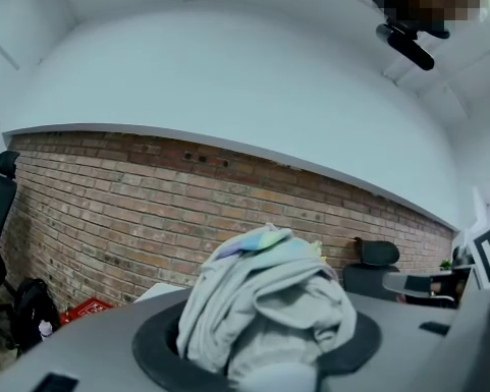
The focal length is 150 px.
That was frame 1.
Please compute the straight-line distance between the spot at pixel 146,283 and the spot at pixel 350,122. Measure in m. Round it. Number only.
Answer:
1.45
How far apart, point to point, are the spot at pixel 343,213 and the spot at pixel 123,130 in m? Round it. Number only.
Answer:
1.32
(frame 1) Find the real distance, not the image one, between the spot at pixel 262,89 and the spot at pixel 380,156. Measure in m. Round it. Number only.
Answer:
0.84
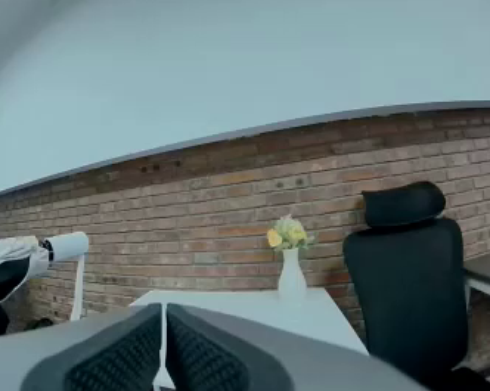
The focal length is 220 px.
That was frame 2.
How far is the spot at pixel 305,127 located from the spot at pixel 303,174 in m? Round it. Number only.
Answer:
0.21
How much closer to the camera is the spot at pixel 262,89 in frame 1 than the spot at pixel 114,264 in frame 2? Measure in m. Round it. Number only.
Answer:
0.32
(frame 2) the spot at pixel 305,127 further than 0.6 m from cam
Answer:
yes
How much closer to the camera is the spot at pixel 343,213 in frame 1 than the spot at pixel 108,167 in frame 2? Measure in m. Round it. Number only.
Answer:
0.30
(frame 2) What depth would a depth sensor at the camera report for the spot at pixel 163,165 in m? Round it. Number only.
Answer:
1.08
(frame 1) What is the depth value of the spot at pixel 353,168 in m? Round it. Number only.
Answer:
0.72
